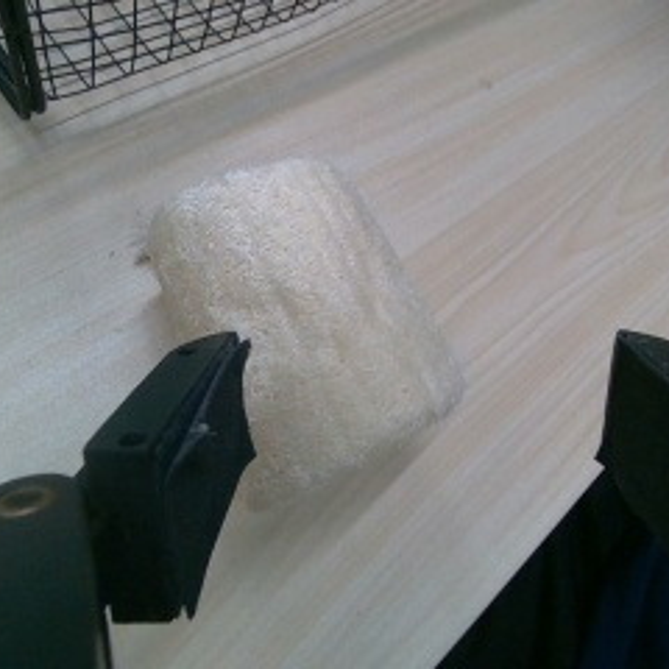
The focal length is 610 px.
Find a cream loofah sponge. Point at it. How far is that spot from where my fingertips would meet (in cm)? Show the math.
Where the fingertips would meet: pixel (419, 375), depth: about 11.4 cm
Cream loofah sponge: pixel (280, 271), depth: about 14.1 cm
Forward = object depth - fingertip depth = 14.1 - 11.4 = 2.7 cm
Right of the fingertips: about -3.0 cm
Down from the fingertips: about -2.2 cm
Distance = sqrt(forward^2 + right^2 + down^2) = sqrt(2.7^2 + (-3.0)^2 + (-2.2)^2) = 4.6 cm
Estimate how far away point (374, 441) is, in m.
0.133
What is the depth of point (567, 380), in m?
0.235
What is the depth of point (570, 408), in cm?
23.2
